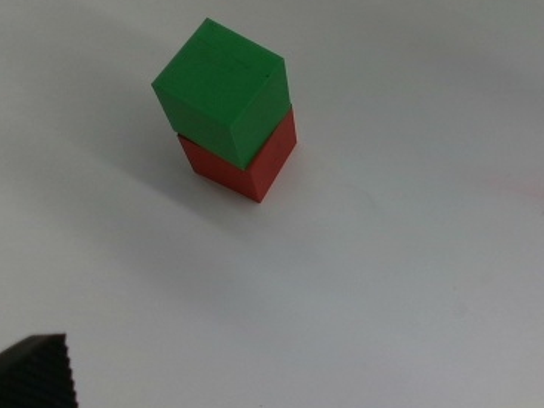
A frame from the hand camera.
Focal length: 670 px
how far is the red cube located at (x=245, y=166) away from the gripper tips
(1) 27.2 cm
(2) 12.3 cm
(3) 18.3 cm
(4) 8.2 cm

(1) 27.2 cm

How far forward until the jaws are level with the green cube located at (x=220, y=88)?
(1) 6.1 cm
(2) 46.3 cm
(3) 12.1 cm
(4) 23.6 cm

(4) 23.6 cm

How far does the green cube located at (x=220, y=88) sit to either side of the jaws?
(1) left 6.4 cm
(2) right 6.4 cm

(1) left 6.4 cm

